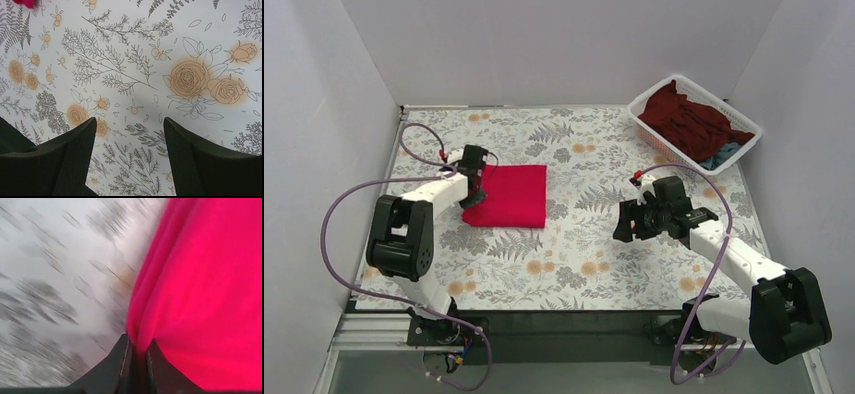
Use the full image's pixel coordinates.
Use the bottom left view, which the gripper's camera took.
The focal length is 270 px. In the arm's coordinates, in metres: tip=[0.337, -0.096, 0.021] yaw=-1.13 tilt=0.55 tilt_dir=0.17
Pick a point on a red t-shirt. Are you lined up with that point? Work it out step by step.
Red t-shirt: at (255, 267)
Going straight down, the gripper lands at: (137, 342)
Offset right in the picture ≈ 0.060 m
Offset up in the picture ≈ 0.043 m
Picture right, in the arm's axes = (cos(yaw), sin(yaw)) = (cos(-1.13), sin(-1.13)) = (0.427, -0.904)
Picture up, in the arm's axes = (-sin(yaw), cos(yaw)) = (0.904, 0.427)
Move = offset right × picture right + offset up × picture up = 0.060 × (0.427, -0.904) + 0.043 × (0.904, 0.427) = (0.064, -0.036) m
New position = tip + move = (0.337, -0.096) + (0.064, -0.036) = (0.401, -0.132) m
Distance to move = √(0.064² + (-0.036)²) = 0.073 m
Lined up (within 0.02 m)? 0.073 ≥ 0.02, so no
